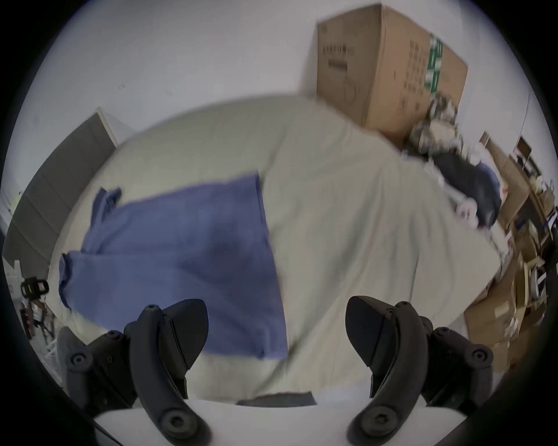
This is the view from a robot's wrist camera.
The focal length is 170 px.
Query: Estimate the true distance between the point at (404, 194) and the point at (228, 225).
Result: About 40.1 cm
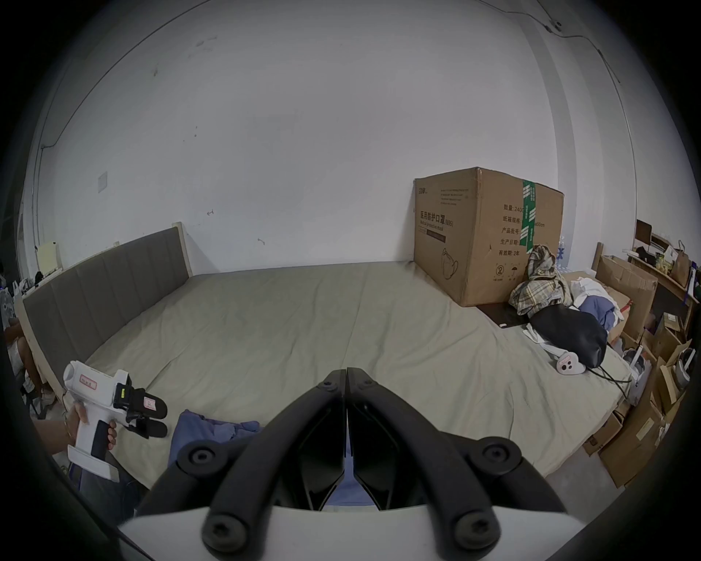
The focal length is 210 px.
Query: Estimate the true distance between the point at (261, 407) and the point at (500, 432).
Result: About 46.7 cm
